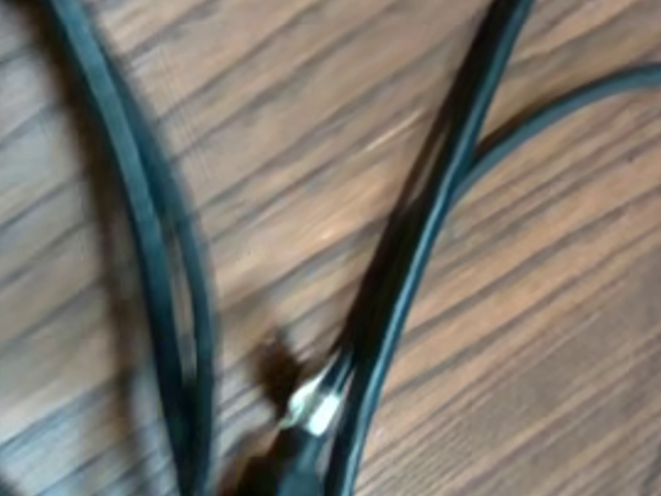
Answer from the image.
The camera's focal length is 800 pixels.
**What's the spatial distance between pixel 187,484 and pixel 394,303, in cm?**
4.4 cm

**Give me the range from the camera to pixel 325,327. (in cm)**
13.1 cm

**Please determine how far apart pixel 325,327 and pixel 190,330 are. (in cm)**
2.5 cm

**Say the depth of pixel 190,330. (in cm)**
11.6 cm

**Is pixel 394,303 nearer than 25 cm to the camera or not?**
Yes

